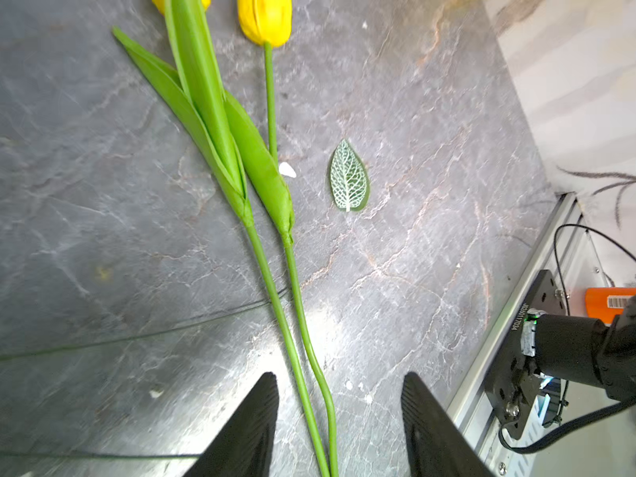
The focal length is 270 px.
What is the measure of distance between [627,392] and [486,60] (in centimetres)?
38.1

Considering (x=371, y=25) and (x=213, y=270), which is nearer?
(x=213, y=270)

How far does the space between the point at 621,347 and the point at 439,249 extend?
159 millimetres

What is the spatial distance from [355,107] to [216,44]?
0.354 feet

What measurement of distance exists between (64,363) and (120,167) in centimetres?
8.4

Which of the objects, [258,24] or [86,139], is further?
[258,24]

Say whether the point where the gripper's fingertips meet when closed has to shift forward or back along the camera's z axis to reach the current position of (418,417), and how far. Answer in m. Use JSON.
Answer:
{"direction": "back", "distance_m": 0.022}

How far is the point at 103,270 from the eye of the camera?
13.0cm

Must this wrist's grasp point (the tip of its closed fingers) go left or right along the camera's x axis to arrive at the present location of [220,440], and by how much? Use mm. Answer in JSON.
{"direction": "left", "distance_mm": 30}

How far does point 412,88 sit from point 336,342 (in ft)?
0.783

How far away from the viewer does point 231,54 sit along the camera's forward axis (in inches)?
6.83

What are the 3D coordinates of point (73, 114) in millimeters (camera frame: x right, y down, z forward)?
(-113, -54, 133)

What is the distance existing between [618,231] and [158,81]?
67.8 cm

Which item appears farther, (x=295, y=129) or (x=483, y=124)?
(x=483, y=124)

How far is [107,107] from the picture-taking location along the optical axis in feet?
0.456

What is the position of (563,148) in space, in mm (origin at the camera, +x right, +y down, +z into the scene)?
(428, -148, 433)

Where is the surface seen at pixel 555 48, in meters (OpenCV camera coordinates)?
(0.369, -0.277, 0.384)

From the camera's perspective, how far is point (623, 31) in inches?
12.99

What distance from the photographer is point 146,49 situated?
0.493 feet

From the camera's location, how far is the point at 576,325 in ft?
0.803

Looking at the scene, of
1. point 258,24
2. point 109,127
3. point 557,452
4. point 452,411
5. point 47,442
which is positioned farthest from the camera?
point 557,452

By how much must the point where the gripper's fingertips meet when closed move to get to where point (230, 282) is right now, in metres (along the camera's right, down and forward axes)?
(-0.056, -0.026, 0.060)

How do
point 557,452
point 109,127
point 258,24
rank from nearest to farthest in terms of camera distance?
point 109,127 < point 258,24 < point 557,452

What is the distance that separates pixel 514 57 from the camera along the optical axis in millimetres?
425

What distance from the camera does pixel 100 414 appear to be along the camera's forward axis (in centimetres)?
12.4

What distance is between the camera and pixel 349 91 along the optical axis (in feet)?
0.721

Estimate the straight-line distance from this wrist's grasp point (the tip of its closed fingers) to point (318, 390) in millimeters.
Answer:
88
